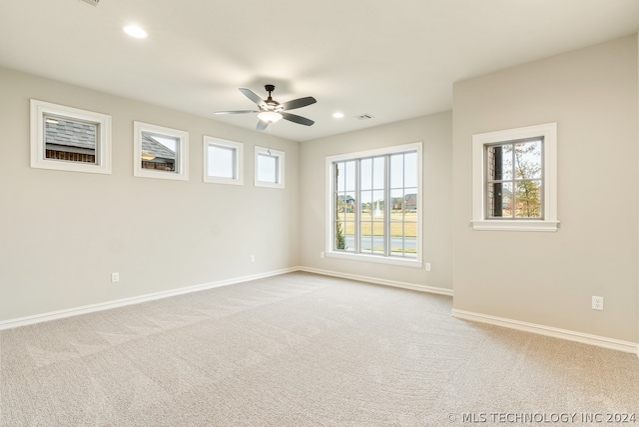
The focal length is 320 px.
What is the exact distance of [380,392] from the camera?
2.26 metres

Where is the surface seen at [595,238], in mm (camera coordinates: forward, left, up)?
(3045, -2618, -237)

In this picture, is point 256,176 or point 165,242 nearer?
point 165,242

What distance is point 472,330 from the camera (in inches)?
136

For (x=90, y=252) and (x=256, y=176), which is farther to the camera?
(x=256, y=176)

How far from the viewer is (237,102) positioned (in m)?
4.62

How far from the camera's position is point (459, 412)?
2.04 metres

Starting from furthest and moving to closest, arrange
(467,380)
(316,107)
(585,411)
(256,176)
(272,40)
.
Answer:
(256,176)
(316,107)
(272,40)
(467,380)
(585,411)

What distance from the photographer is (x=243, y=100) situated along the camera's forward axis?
14.9 feet

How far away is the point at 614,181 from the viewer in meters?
2.96

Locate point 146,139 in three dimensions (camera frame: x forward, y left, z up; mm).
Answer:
(4746, 2560, 1092)

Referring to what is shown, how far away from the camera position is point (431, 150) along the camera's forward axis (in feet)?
17.0

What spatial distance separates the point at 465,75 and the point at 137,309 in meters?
4.98

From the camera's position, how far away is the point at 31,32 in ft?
9.32

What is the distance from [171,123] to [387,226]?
13.1 ft

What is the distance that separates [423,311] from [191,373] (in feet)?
9.32

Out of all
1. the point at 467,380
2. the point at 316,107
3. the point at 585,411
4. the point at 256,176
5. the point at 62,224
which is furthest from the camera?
the point at 256,176

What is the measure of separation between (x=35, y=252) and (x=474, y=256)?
16.7 feet

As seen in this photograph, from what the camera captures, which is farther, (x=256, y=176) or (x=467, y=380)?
(x=256, y=176)

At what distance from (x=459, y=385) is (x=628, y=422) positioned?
94 cm

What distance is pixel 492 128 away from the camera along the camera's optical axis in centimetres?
362

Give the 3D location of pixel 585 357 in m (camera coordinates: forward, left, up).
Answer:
(2.79, -2.31, -1.25)

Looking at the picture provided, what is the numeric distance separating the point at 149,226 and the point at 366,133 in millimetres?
3972
